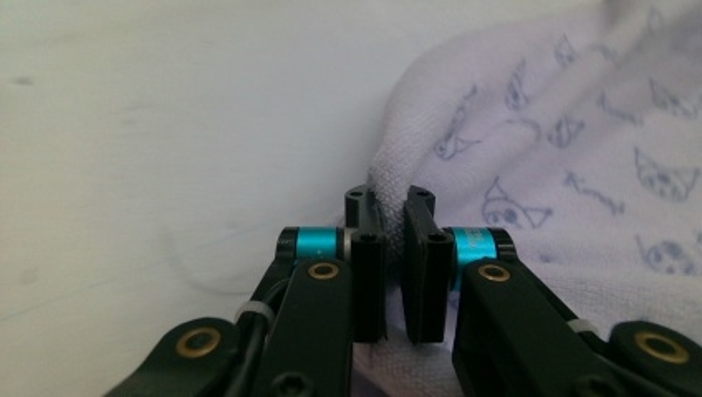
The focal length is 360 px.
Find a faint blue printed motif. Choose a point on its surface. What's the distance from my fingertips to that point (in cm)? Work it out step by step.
Where the fingertips would meet: pixel (381, 222), depth: about 11.4 cm
Faint blue printed motif: pixel (505, 214), depth: about 13.4 cm
Forward = object depth - fingertip depth = 13.4 - 11.4 = 2.0 cm
Right of the fingertips: about 4.8 cm
Down from the fingertips: about -0.2 cm
Total distance = sqrt(forward^2 + right^2 + down^2) = sqrt(2.0^2 + 4.8^2 + (-0.2)^2) = 5.2 cm
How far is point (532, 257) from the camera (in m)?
0.121
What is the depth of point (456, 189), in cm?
12.7
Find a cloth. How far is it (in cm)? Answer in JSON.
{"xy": [572, 161], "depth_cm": 15.8}
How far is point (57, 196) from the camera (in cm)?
13.4
